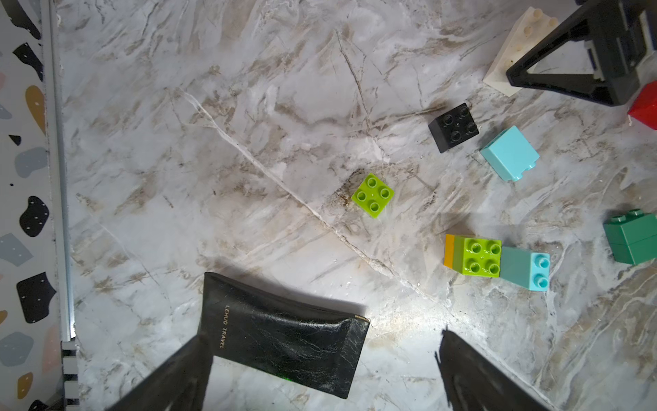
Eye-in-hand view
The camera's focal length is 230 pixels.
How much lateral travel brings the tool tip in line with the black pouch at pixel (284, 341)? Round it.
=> 4 cm to the left
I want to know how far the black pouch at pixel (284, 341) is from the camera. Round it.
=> approximately 24 cm
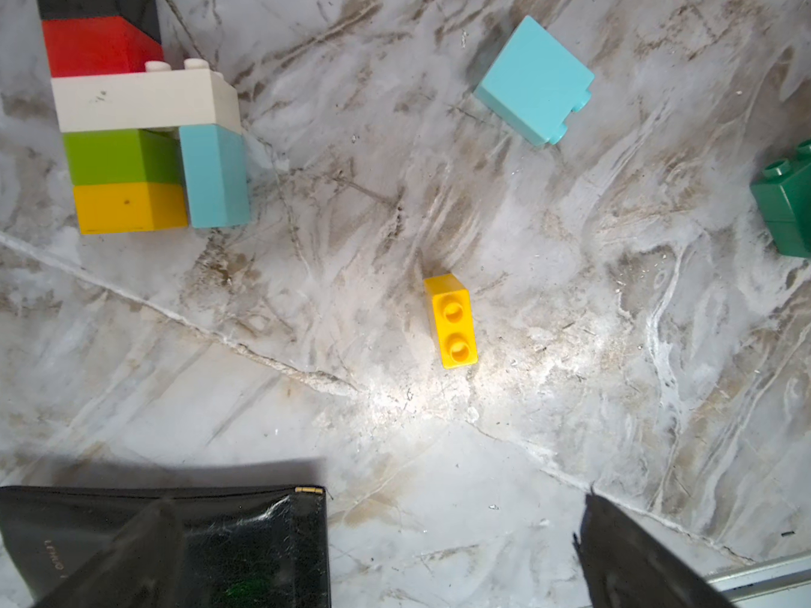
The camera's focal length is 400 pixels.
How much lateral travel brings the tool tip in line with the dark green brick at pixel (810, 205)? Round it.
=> 20 cm to the right
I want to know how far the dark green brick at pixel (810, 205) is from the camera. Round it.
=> approximately 18 cm
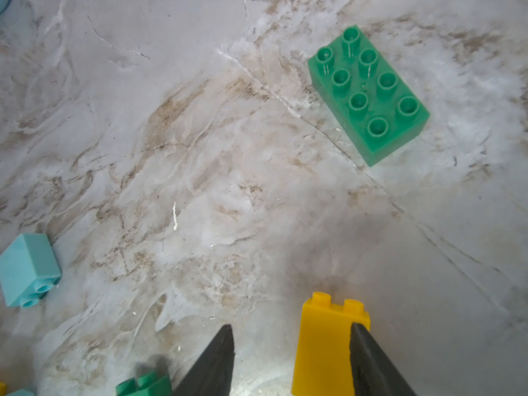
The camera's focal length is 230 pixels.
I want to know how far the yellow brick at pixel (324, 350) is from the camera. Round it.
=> approximately 11 cm
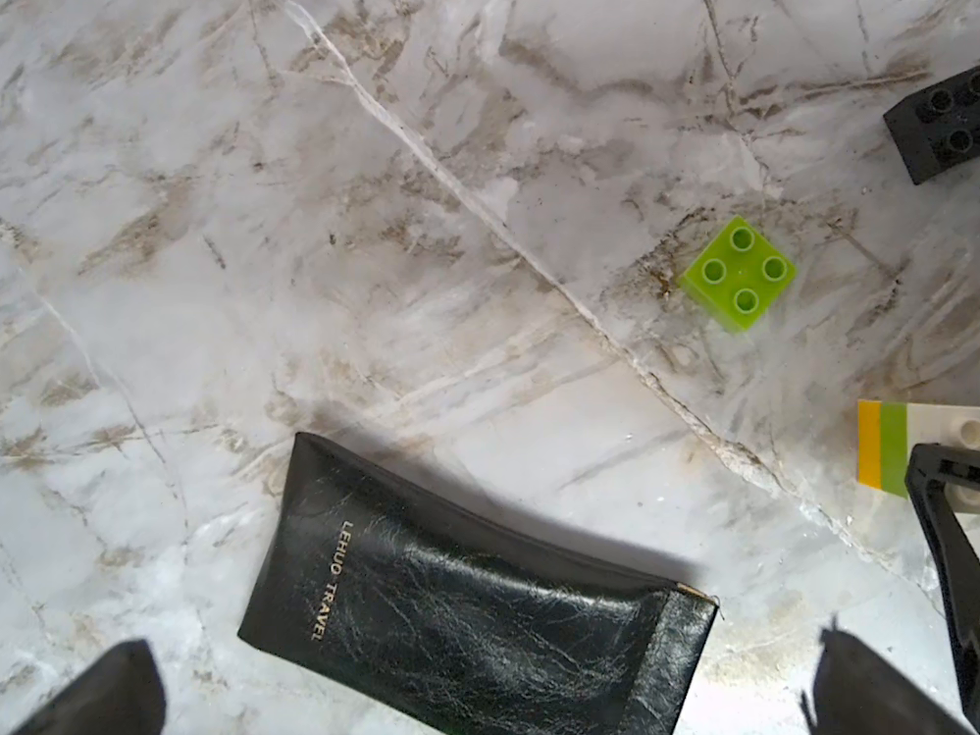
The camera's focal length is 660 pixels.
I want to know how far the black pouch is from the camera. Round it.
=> approximately 26 cm
